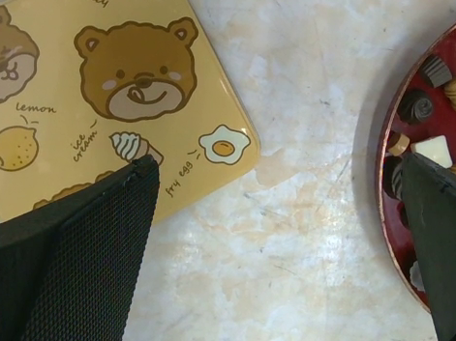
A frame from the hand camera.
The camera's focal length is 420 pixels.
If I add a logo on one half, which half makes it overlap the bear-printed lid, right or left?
left
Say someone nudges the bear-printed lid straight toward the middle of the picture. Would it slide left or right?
right
